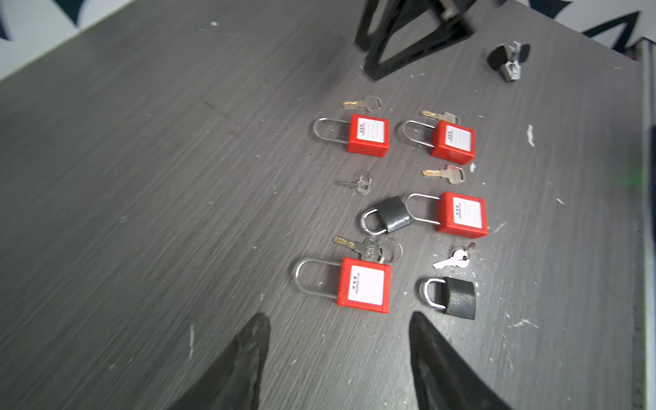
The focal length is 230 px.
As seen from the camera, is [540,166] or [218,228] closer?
[218,228]

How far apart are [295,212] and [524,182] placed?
285 millimetres

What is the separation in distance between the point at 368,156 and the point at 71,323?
0.986ft

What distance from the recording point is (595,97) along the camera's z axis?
1.195 feet

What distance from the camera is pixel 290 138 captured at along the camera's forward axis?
26.8 centimetres

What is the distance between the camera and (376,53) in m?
0.184

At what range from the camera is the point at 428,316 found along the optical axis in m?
0.221

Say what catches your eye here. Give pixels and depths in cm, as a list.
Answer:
- matt wood-grained tabletop (142,178): 23.2 cm

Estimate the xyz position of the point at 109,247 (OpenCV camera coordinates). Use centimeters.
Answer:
(-20.6, 4.4, 20.7)

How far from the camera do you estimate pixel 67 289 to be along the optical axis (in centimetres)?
19.2

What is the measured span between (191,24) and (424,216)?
386 millimetres

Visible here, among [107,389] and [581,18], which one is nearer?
[107,389]

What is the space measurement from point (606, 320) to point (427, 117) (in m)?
0.282

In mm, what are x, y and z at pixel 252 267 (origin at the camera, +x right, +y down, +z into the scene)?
(-79, 63, 215)

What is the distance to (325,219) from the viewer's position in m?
0.240

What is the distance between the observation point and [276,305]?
20.7cm

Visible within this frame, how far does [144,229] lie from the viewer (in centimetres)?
21.5

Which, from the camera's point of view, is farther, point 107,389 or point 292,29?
point 292,29
